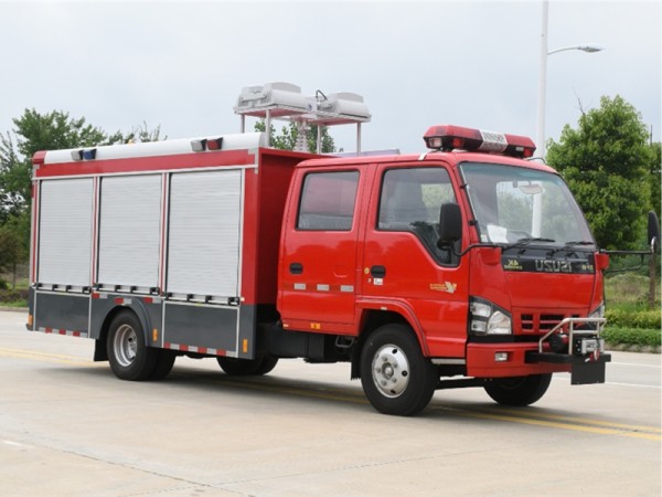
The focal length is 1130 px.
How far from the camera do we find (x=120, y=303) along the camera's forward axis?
14.5 metres

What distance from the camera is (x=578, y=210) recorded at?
11.9 meters

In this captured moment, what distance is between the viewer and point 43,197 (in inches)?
630

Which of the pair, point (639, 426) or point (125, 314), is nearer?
point (639, 426)

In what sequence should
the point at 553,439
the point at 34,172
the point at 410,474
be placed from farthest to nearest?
the point at 34,172, the point at 553,439, the point at 410,474

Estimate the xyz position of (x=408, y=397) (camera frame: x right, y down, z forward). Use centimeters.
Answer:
(76, 146, 1112)

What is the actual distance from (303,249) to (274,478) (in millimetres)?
4450

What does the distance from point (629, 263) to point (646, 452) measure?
3252 cm

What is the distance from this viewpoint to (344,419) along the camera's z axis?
36.7 ft

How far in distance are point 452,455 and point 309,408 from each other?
3.23 metres

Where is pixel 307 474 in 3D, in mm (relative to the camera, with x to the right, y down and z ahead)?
(-172, 1636, 8227)

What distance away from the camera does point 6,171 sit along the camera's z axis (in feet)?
160

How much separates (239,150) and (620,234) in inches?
682

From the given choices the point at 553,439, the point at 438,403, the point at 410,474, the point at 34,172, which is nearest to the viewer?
the point at 410,474

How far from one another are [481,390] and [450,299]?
12.6 feet

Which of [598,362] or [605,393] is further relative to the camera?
[605,393]

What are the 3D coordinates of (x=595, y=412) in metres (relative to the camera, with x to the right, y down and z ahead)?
(2.86, 1.78, 12.30)

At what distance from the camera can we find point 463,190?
10.9 meters

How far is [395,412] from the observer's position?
1126cm

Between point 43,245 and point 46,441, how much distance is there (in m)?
6.87

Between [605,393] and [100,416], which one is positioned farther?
[605,393]

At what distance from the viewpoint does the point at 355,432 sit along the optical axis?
10258 millimetres

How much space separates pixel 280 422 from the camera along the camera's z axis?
10852 millimetres
